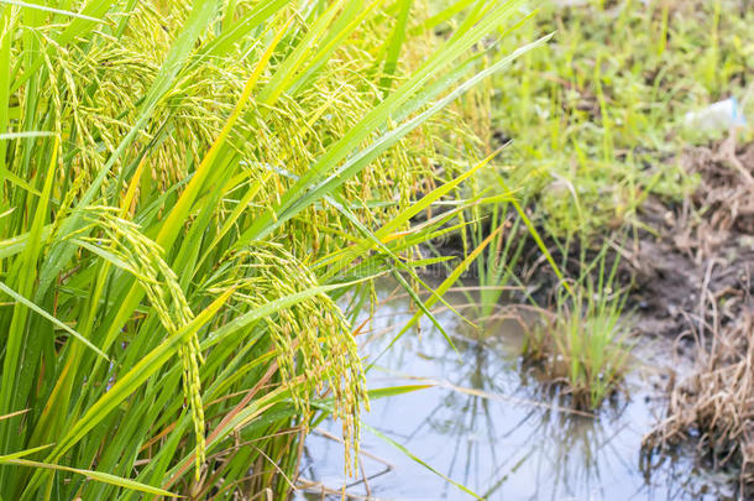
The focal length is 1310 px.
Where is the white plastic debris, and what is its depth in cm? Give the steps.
Pixel: (716, 116)
Edge pixels: (684, 123), (742, 113)
Size in the image = √((742 − 684)² + (123 − 113)²) = 59 px
True size ≈ 16.0 cm
Distance from the camera = focal length × true size ÷ size in the image = 1310 × 16.0 ÷ 59 = 355.3 cm
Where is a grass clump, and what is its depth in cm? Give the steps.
Pixel: (584, 338)
Edge pixels: (572, 406), (603, 248)
Size in the image = √((603 − 572)² + (406 − 248)²) = 161 px
True size ≈ 33.9 cm
Distance from the camera = focal length × true size ÷ size in the image = 1310 × 33.9 ÷ 161 = 275.8 cm
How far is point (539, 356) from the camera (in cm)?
284.2
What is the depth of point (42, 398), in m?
1.851
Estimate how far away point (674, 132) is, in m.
3.604
